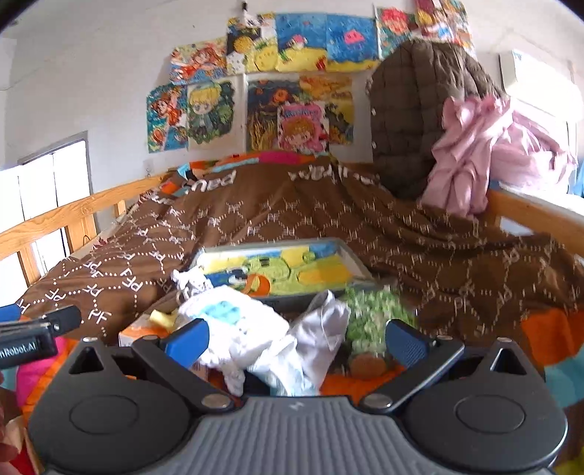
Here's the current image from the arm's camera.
Input: Is the spot at (511, 326) further away from the camera than the brown padded jacket at (416, 119)? (Y/N)
Output: N
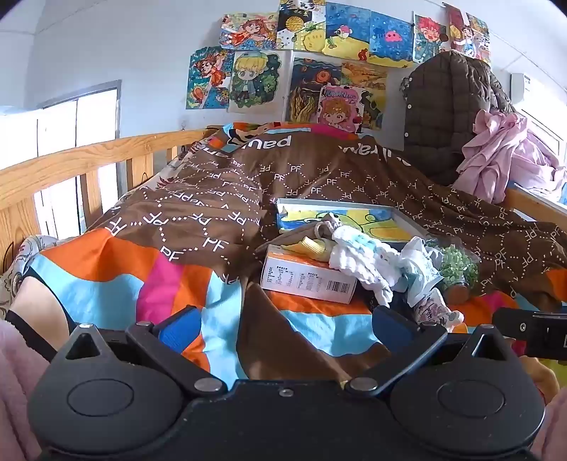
Input: Is the spot at (237, 20) further away from the camera than the yellow sock at (313, 247)? (Y/N)
Output: Y
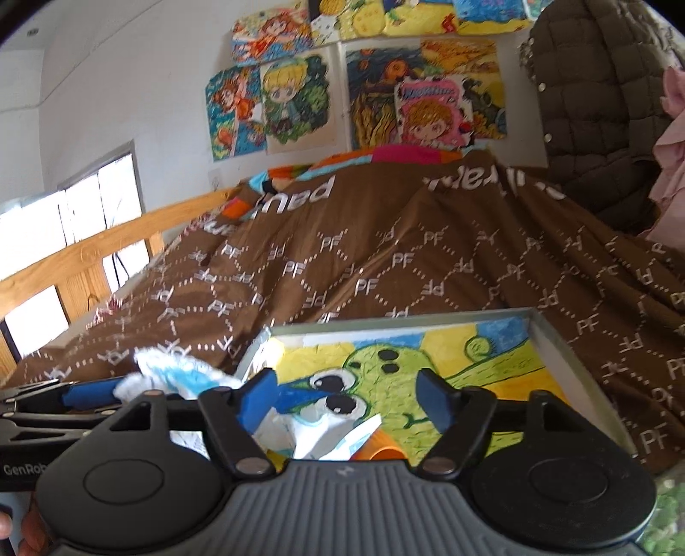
Input: Is the cloth at (308, 431) further away from the camera than the spot at (159, 214)? (Y/N)
Output: N
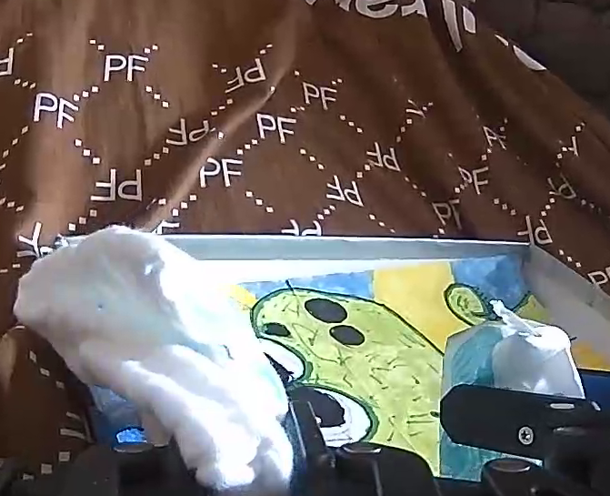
Input: Is the shallow grey-rimmed tray at (586, 307) further away from the camera than the spot at (459, 145)? (Y/N)
Output: N
